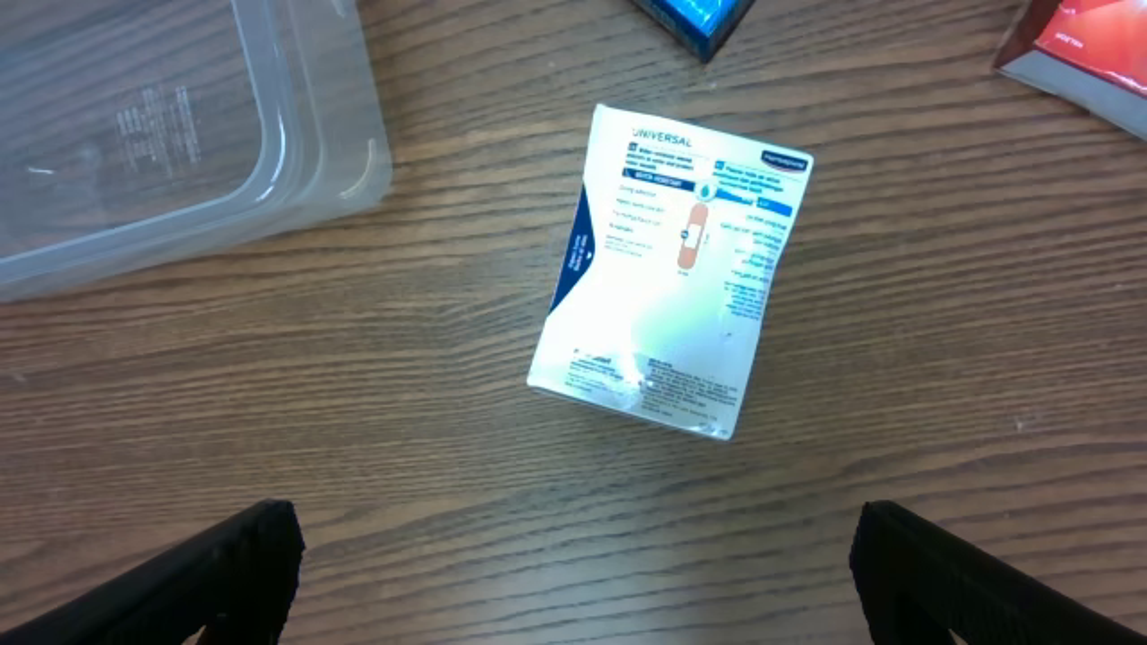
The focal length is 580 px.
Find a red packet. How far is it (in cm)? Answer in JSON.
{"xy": [1072, 52], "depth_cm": 19.4}
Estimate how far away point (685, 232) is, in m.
0.208
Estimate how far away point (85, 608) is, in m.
0.061
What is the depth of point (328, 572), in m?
0.289
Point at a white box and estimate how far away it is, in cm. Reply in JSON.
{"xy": [690, 190], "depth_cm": 20.7}
